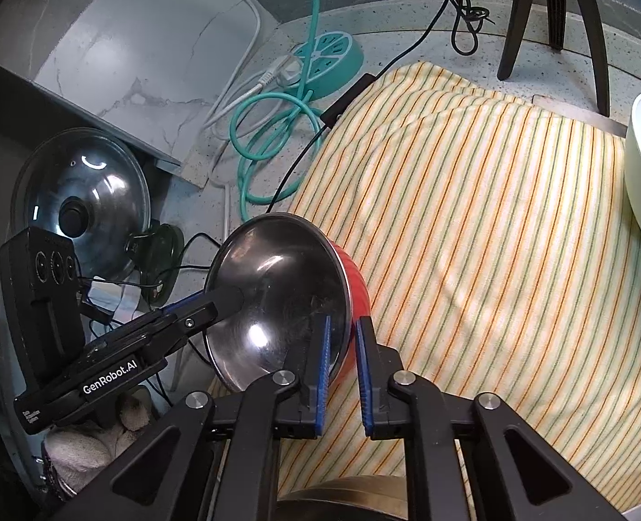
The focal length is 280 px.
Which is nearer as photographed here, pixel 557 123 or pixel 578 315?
pixel 578 315

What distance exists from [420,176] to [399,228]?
1.50 inches

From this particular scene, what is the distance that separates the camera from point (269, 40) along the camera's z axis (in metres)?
0.353

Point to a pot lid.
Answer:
(83, 201)

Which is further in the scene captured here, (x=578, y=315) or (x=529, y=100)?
(x=529, y=100)

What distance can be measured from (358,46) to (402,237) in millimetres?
271

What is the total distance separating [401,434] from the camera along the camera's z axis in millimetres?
65

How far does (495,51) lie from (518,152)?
0.547ft

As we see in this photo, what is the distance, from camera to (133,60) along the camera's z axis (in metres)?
0.237

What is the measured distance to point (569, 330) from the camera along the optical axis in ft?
0.325

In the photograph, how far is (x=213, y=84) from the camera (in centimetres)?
33.7

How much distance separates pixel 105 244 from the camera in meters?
0.398

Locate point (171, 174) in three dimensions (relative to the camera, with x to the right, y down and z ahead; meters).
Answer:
(-0.298, -0.168, 0.486)

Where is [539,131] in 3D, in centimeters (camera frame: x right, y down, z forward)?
(14.3, -8.5, 13.0)

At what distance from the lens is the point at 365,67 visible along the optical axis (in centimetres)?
27.5

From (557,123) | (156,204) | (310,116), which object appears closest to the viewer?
(557,123)

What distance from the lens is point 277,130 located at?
0.292 metres

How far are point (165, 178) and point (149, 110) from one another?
0.688 ft

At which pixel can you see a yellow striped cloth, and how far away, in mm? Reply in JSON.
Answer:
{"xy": [497, 238], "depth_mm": 134}
